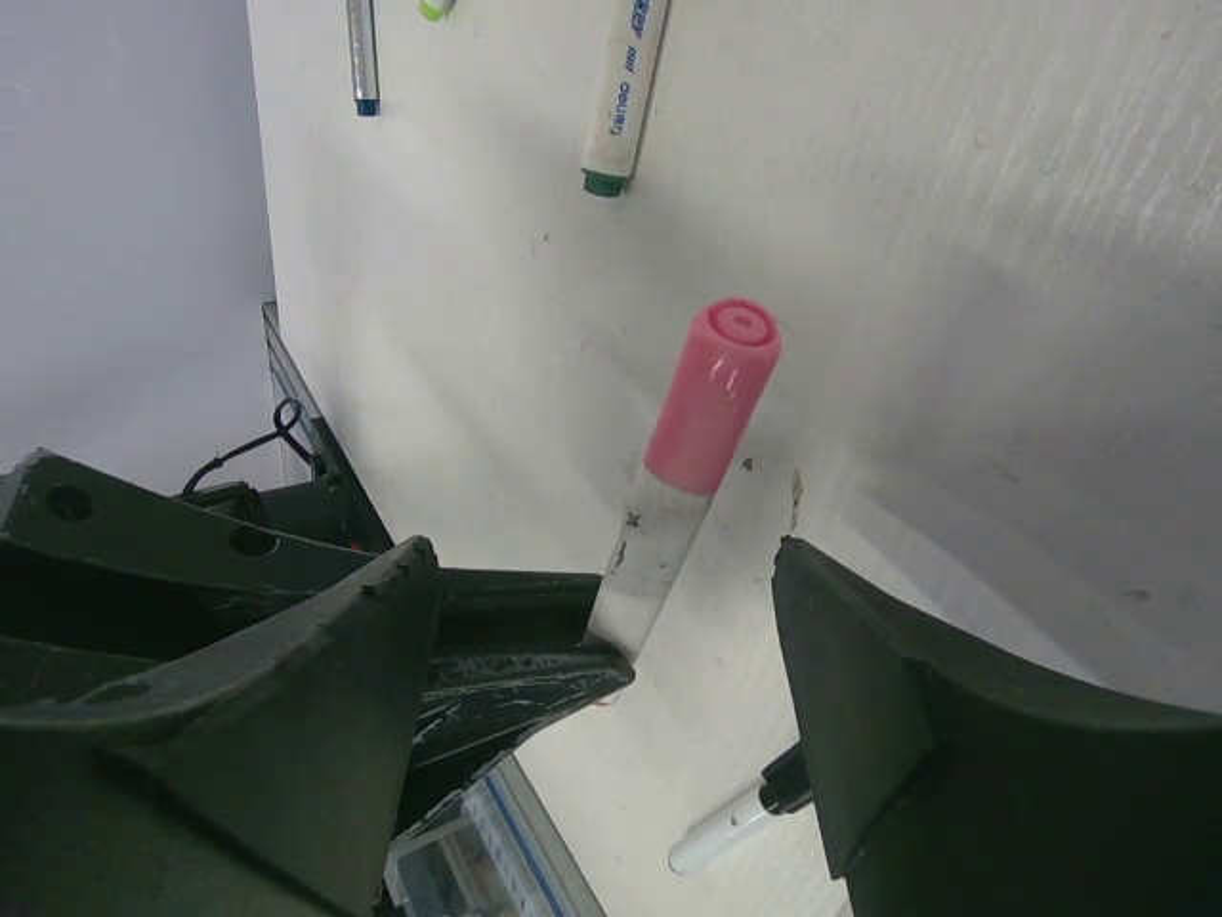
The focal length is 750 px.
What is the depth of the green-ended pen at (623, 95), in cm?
18.4
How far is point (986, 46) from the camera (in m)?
0.115
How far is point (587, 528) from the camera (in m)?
0.259
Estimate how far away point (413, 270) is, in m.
0.356
